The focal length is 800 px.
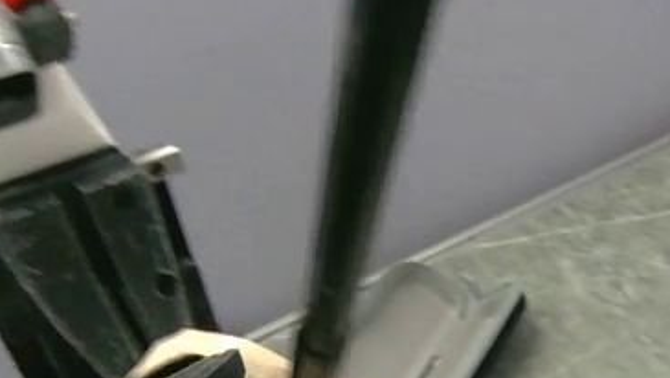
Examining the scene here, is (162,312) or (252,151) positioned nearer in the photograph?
(162,312)

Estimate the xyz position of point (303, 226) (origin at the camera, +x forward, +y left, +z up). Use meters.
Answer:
(0.813, 0.028, -0.039)

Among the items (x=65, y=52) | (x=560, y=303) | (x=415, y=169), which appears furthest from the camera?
(x=415, y=169)

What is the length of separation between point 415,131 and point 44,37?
1.773 feet

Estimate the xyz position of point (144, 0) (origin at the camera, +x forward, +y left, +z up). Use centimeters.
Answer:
(67.2, 14.1, 14.2)

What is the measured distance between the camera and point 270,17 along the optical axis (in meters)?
0.70

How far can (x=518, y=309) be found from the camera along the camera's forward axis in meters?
0.65

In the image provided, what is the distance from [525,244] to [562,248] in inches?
1.50

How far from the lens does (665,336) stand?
0.61 m

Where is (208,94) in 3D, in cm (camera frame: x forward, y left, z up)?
(72.2, 10.2, 7.8)

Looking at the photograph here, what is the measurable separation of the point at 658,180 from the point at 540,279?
165 mm

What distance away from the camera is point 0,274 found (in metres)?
0.28

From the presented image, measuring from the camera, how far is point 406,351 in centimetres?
69.4

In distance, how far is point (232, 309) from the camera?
84.6 cm

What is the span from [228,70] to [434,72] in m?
0.18

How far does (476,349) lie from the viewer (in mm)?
644

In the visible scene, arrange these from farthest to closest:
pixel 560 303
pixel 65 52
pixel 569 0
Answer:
pixel 569 0 > pixel 560 303 > pixel 65 52

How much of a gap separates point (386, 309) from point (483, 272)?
10.5 cm

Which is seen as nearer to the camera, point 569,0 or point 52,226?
point 52,226

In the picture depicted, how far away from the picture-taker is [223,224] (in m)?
0.79

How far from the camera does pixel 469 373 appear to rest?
2.042ft

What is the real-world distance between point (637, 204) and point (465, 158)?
0.18 m

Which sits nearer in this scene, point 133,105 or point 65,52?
point 65,52
